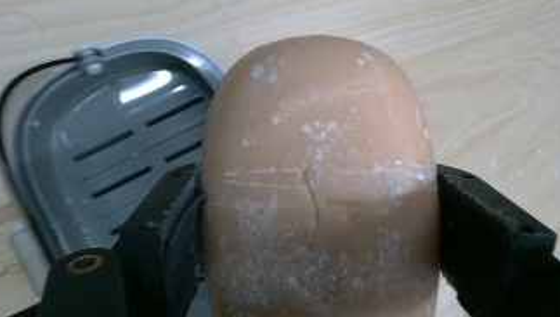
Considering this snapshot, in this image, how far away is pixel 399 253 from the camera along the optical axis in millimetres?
80

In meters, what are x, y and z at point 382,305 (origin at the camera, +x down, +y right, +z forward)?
(0.032, 0.022, 0.080)

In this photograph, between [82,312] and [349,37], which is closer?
[82,312]

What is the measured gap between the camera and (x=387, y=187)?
0.080 m

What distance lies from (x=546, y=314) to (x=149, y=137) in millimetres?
148

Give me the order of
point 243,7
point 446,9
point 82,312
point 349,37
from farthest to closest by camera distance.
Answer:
point 446,9 → point 349,37 → point 243,7 → point 82,312

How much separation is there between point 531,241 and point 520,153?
247 millimetres

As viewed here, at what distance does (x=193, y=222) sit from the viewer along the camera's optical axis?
0.273ft

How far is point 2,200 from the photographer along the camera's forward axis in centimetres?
16.3

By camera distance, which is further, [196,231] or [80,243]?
[80,243]

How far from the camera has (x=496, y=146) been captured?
0.876 feet

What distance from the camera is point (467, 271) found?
0.261 ft

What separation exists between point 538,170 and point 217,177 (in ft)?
0.927

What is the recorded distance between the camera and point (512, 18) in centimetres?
30.2

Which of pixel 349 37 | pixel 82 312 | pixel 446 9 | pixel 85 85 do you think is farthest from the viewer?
pixel 446 9

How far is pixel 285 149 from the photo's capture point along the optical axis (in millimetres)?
80

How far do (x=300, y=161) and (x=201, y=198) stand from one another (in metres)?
0.025

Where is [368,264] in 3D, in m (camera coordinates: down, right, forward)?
(0.022, 0.019, 0.079)

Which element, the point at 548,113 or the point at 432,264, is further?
the point at 548,113

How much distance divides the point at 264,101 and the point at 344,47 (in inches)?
0.93

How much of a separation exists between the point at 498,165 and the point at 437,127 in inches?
2.24

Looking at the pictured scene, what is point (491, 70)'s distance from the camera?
11.03 inches

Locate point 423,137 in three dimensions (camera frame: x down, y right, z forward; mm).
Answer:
(-5, 34, 88)
